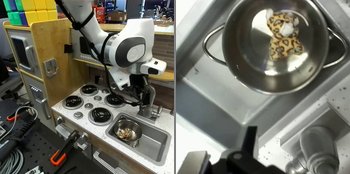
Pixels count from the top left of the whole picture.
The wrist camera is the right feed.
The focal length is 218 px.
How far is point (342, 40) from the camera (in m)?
0.263
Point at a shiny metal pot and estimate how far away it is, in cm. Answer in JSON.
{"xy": [275, 79], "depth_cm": 31.2}
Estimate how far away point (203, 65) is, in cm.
32.3
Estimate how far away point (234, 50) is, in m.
0.279
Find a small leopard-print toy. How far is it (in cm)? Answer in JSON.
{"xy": [286, 44], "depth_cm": 30.0}
